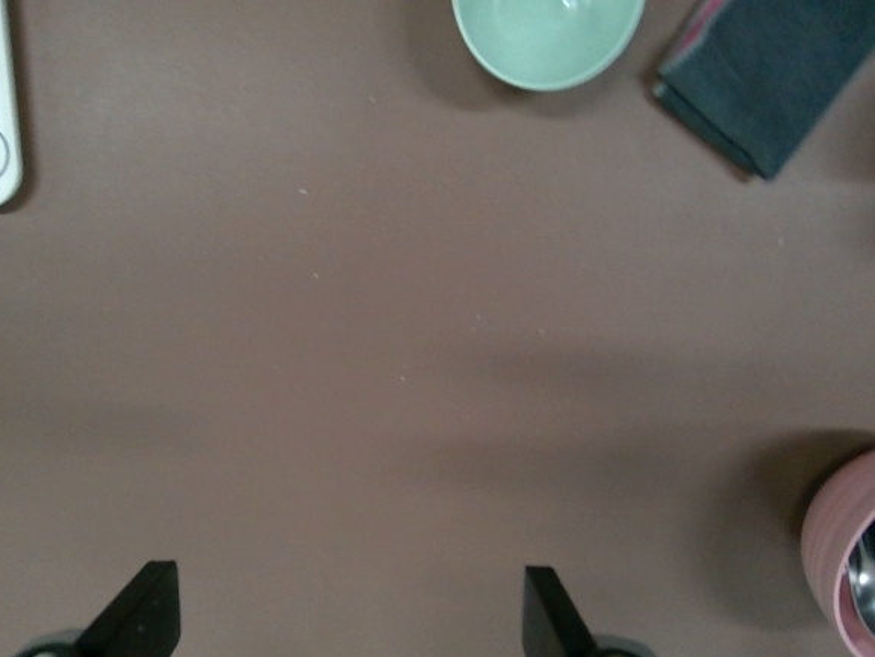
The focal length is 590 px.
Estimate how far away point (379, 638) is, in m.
0.542
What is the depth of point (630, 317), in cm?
46.9
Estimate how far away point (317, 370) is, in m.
0.477
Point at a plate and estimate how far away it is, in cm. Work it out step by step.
Location: (533, 44)
Endpoints: (468, 45), (625, 45)
Apparent size = 625 - 468 = 157 px
True size ≈ 10.1 cm
Depth = focal length * true size / apparent size = 590 * 10.1 / 157 = 38.0 cm
